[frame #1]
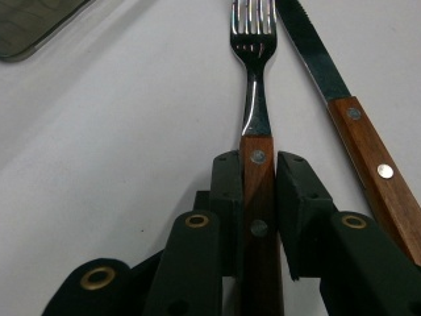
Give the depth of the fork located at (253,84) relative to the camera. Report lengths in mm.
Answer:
Close to 127 millimetres.
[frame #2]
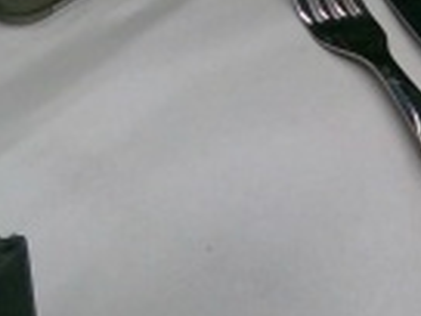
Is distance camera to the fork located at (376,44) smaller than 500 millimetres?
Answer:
yep
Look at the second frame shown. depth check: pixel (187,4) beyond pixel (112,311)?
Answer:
yep
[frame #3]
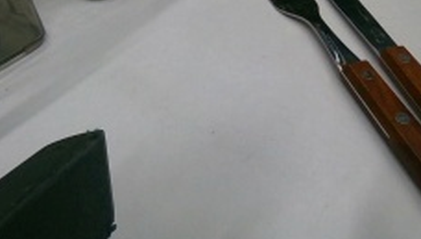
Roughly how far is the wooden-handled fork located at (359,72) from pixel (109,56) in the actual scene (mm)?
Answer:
I get 113 millimetres.
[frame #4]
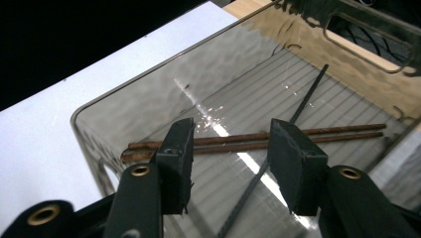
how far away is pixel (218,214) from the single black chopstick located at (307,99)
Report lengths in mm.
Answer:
Around 148 millimetres, point to point.
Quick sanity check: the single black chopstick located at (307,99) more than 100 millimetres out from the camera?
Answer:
yep
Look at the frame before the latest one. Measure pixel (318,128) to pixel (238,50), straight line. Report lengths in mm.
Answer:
~57 millimetres
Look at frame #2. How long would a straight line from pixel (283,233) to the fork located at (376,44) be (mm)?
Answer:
~81 millimetres
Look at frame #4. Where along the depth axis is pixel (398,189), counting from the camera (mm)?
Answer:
Looks like 180 millimetres.
